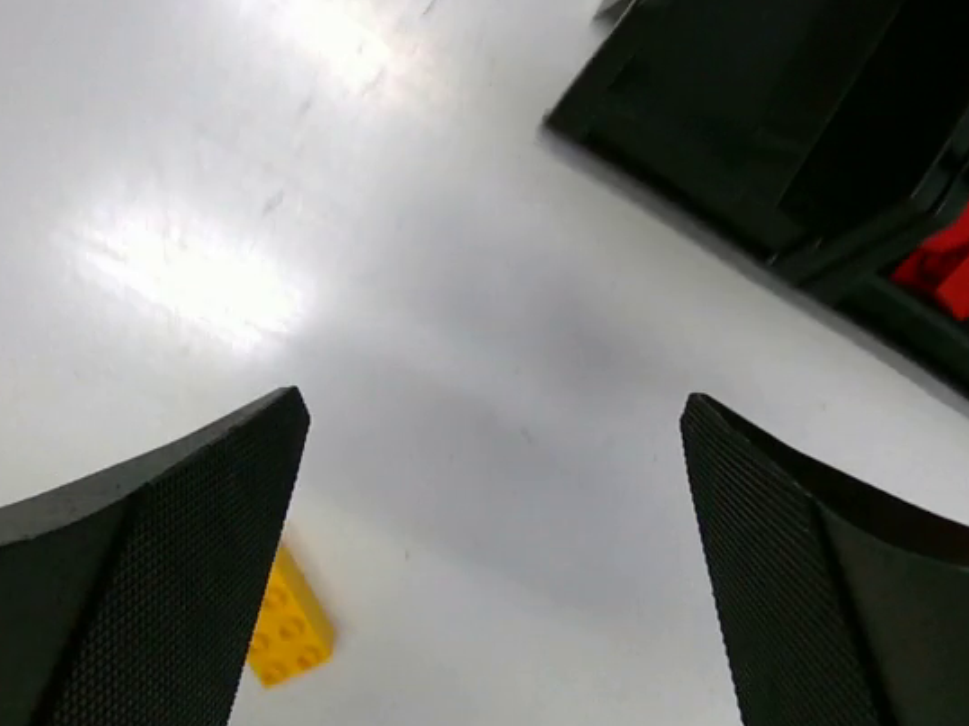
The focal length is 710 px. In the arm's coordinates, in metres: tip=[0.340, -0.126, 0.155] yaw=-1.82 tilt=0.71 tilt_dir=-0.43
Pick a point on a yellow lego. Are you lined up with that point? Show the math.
Yellow lego: at (290, 645)
Spot straight below the gripper: (452, 299)
Offset right in the image ≈ -0.071 m
Offset up in the image ≈ -0.146 m
Image right, in the arm's axes = (cos(yaw), sin(yaw)) = (cos(-1.82), sin(-1.82)) = (-0.247, -0.969)
Image up, in the arm's axes = (-sin(yaw), cos(yaw)) = (0.969, -0.247)
Move = offset right × image right + offset up × image up = -0.071 × (-0.247, -0.969) + (-0.146) × (0.969, -0.247) = (-0.124, 0.105) m
New position = tip + move = (0.340, -0.126) + (-0.124, 0.105) = (0.216, -0.021) m
Length of the move = √((-0.124)² + 0.105²) = 0.162 m
Lined up (within 0.02 m)? 0.162 ≥ 0.02, so no
